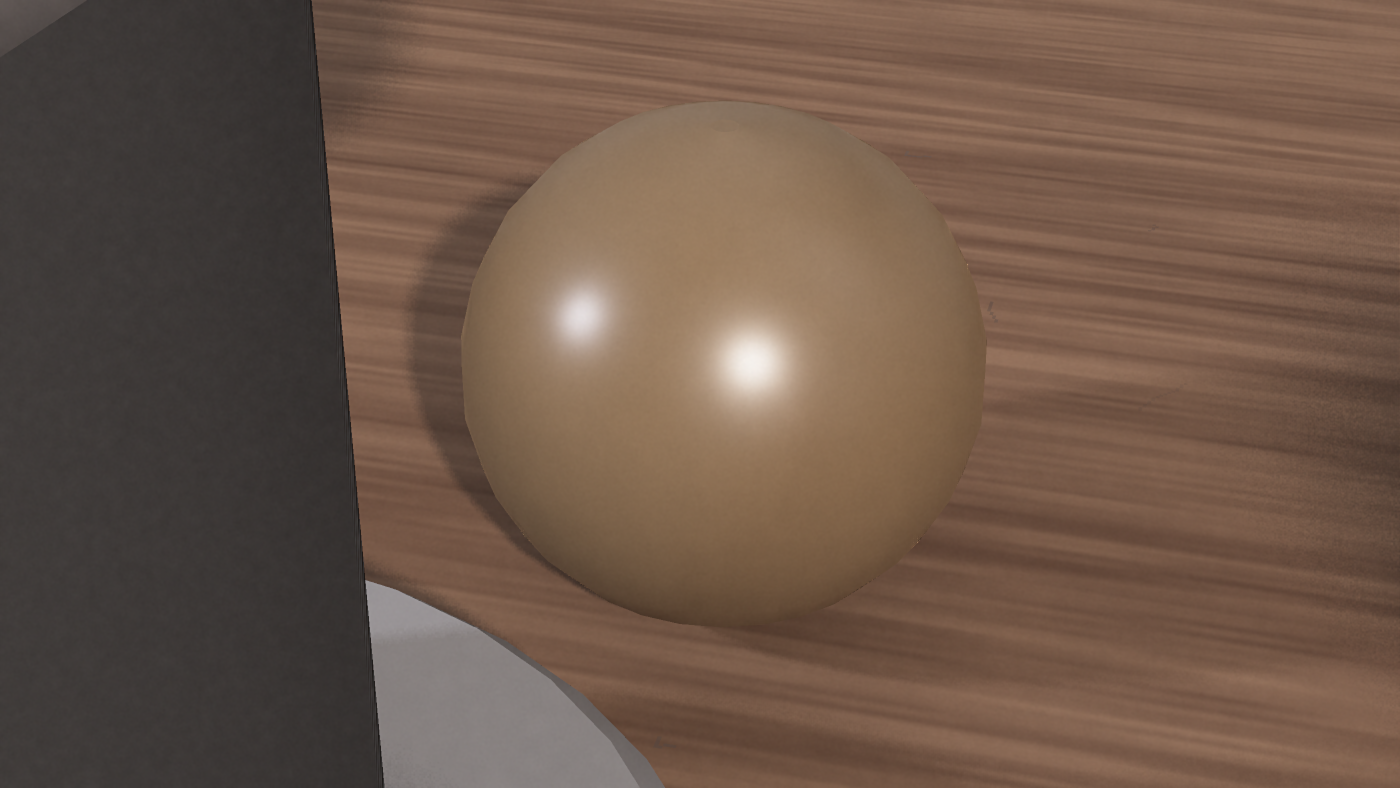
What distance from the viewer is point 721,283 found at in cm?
26.9

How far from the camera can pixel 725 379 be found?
268mm

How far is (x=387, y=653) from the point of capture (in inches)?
9.79

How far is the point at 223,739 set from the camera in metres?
0.165

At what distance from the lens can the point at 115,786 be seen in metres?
0.159

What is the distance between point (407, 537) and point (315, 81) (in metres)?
0.163

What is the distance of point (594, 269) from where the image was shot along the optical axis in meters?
0.274

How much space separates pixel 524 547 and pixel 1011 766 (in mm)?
77

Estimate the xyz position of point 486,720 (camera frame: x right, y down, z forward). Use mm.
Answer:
(-22, 33, 239)

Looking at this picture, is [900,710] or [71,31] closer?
[71,31]

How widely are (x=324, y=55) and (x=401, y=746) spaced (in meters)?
0.255

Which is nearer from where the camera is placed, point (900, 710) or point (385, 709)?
point (385, 709)

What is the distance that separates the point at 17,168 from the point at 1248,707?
0.201 meters

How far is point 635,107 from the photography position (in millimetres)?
445

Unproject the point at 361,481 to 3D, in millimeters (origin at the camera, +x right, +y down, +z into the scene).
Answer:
(-48, 13, 339)

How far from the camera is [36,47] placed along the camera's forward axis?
133mm

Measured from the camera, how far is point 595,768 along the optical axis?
23.3 centimetres

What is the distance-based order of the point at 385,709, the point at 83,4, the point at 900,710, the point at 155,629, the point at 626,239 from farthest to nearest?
the point at 900,710 > the point at 626,239 > the point at 385,709 > the point at 155,629 > the point at 83,4

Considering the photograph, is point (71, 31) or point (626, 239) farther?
point (626, 239)

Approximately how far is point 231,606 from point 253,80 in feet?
0.118

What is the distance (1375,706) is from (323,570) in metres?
0.167

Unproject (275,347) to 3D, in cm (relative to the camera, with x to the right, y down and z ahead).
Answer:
(-2.9, -0.3, 16.1)

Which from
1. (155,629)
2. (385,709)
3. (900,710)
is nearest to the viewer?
(155,629)
